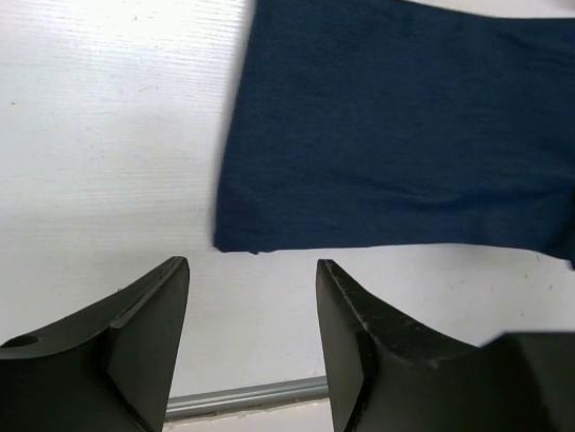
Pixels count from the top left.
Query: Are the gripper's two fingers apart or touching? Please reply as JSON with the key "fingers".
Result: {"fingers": "apart"}
Query: Work out how far point <207, 419> is from the camera's viewpoint. Report lengths in cm. Round it. Answer in JSON.
Result: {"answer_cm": 44}
Query: What's the distance to point <289, 302> from the camera position (cm)? Round it. Answer in JSON.
Result: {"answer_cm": 44}
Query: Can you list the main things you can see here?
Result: Dark blue cloth, pale surface, metal strip, black gripper fingers
Query: If I drew a straight line from the point seen at <410, 144> to point <244, 159>, how long would it be (cm)? Round it. Answer in JSON.
Result: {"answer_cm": 17}
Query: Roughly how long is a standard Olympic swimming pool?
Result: 50 metres
Query: Out of the point seen at <410, 144> and point <45, 152>, which one is the farther away? Answer in JSON.
Result: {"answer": "point seen at <410, 144>"}
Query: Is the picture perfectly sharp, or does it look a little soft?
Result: A little soft and blurry
